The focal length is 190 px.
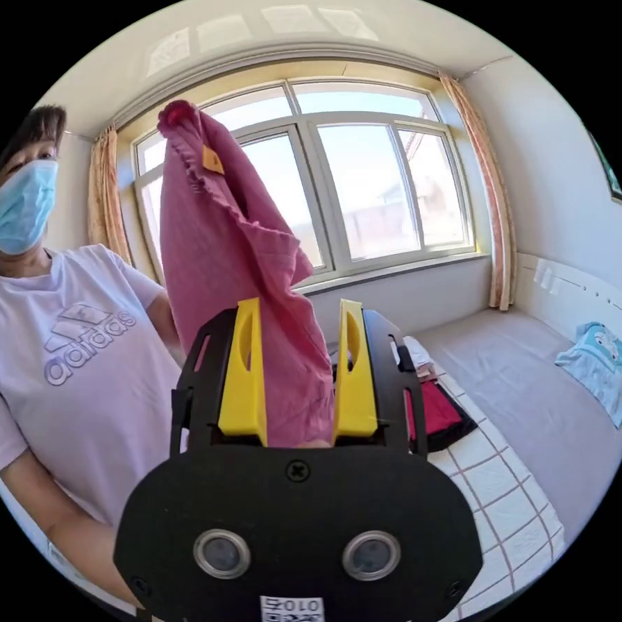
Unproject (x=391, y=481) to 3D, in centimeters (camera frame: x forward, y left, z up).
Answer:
(3.8, -2.3, -4.6)

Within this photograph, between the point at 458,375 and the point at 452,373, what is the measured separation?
42 millimetres

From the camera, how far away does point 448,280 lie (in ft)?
4.630

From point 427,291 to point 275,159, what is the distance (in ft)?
5.508

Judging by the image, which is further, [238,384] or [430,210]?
[430,210]

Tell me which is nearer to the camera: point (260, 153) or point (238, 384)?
point (238, 384)

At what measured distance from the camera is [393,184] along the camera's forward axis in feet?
4.916

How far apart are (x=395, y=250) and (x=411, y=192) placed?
1.949 ft

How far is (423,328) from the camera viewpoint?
151.2 cm

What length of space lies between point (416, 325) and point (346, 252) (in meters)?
0.854

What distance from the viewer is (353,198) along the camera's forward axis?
4.965 feet

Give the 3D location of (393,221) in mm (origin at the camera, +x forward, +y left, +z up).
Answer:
(1598, -766, 824)

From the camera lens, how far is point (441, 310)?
1.486 m

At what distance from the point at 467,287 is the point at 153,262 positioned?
2957 mm

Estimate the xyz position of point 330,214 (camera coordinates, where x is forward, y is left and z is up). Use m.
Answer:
(1.507, -0.170, 0.801)

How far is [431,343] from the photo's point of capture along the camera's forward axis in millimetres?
1365

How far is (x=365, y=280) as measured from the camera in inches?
52.55

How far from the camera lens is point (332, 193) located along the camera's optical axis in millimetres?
1456

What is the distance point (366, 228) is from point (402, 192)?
0.549 meters

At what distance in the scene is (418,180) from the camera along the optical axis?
1.492 m
